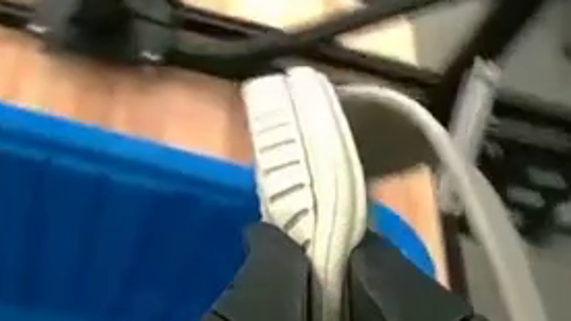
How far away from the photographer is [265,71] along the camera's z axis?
2.238 ft

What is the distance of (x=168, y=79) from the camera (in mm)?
653

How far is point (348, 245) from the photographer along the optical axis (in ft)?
0.315

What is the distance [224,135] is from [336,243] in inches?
21.54

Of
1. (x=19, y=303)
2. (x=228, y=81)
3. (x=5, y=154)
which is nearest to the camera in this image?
(x=5, y=154)

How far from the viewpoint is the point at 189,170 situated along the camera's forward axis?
354 millimetres

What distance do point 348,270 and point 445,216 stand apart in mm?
608

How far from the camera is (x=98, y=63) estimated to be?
632 mm

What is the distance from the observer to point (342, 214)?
0.328 feet

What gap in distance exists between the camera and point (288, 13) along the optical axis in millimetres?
750

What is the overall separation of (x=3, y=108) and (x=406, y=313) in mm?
307

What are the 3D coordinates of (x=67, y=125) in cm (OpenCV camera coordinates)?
(-11.3, -1.8, 34.4)

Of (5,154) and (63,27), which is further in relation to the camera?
(63,27)

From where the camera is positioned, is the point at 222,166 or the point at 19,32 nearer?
the point at 222,166

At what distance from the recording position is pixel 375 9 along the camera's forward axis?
0.619 meters

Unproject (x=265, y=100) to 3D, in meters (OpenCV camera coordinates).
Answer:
(-0.004, -0.011, 0.122)

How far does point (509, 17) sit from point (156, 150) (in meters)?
0.405

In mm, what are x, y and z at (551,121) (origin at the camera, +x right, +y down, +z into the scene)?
(317, -47, 806)

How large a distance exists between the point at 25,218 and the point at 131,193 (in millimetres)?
70

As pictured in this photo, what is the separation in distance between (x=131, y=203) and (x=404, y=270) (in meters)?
0.295

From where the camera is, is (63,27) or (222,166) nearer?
(222,166)

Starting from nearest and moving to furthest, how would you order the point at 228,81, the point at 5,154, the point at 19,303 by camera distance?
the point at 5,154, the point at 19,303, the point at 228,81

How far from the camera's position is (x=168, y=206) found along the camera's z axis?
1.200 ft
